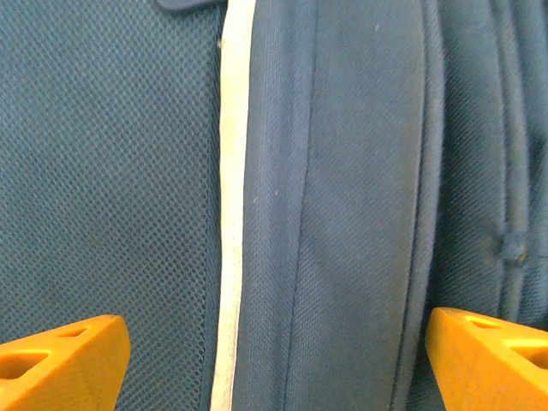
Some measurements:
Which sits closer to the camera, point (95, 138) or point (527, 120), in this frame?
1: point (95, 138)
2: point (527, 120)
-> 2
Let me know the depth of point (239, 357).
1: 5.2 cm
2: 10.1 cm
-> 2
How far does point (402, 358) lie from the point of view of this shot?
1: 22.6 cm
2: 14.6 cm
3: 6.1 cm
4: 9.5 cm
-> 4
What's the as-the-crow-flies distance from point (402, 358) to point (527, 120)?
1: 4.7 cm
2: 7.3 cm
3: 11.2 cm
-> 2
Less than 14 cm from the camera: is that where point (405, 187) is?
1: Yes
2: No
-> 1
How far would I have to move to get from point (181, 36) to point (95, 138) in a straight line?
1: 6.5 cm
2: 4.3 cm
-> 2
